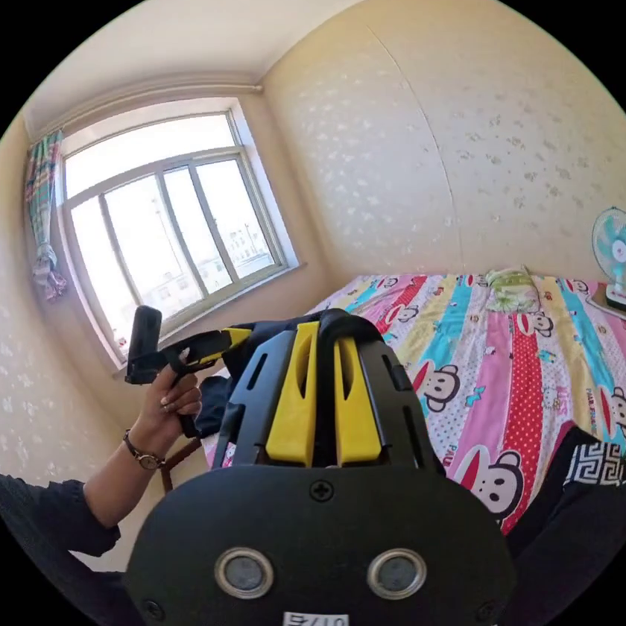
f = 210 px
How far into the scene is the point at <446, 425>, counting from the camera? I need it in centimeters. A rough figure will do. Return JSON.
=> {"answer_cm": 42}
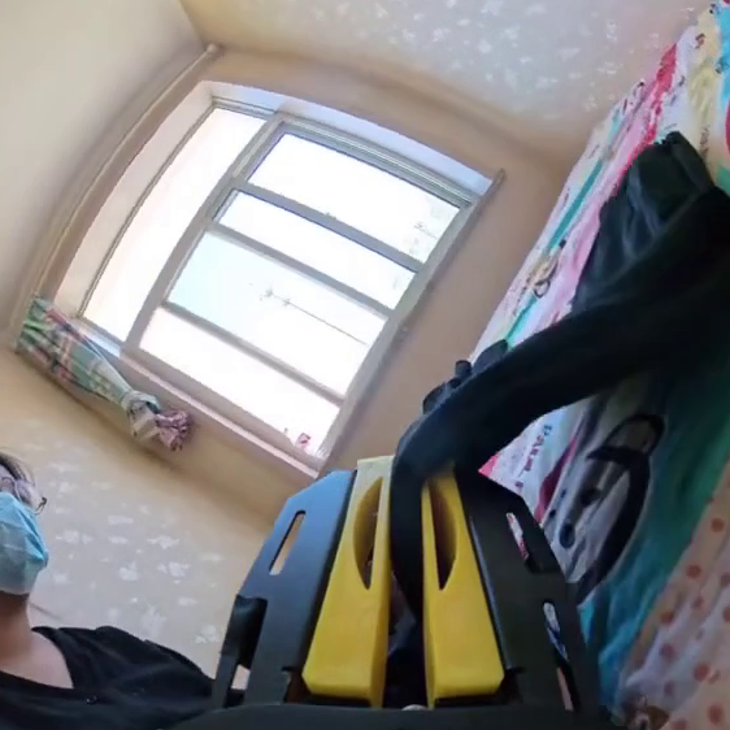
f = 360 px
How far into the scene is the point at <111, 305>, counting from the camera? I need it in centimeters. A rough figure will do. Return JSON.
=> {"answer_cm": 211}
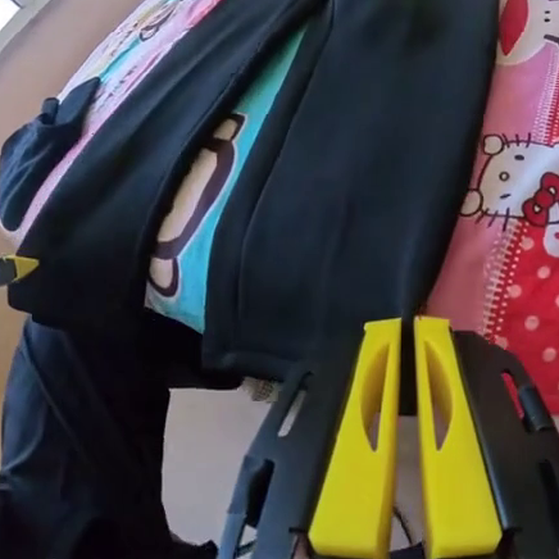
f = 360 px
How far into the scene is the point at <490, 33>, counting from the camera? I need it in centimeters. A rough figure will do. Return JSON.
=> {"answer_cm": 23}
